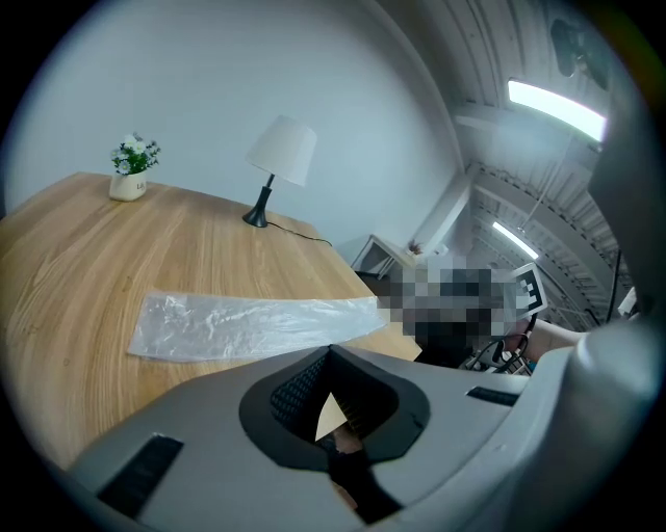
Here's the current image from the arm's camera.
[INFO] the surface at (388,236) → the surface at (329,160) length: 1.388 m
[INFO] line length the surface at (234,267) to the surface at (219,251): 0.064 m
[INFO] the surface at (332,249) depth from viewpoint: 0.713 m
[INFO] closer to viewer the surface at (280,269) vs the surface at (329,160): the surface at (280,269)
